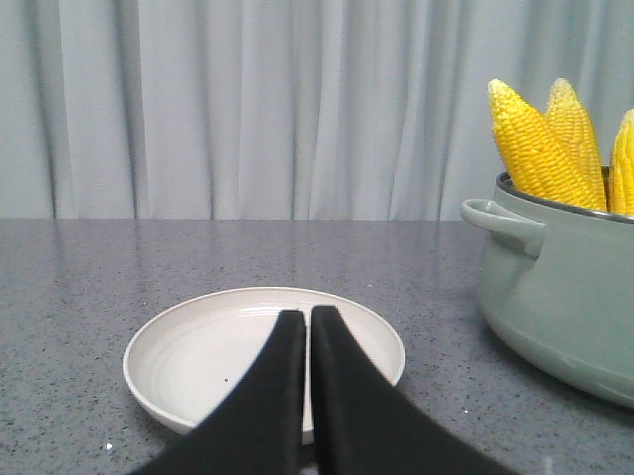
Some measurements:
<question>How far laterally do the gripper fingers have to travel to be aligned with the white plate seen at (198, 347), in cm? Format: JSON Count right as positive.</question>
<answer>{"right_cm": -8.0}</answer>
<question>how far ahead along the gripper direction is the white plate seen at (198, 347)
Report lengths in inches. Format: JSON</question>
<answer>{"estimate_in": 8.4}</answer>
